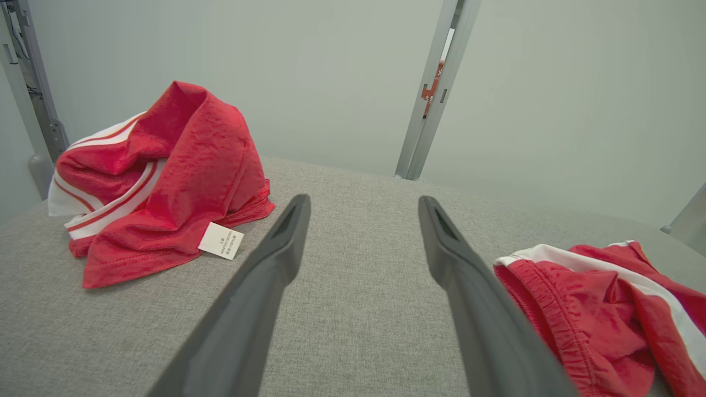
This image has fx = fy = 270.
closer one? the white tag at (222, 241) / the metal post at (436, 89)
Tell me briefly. The white tag is closer.
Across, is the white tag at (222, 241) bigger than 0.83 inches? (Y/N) Y
